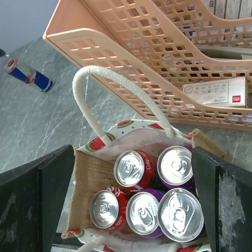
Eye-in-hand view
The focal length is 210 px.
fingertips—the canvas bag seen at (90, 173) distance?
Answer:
21.5 centimeters.
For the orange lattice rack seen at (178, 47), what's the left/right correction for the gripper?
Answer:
6.5 centimeters right.
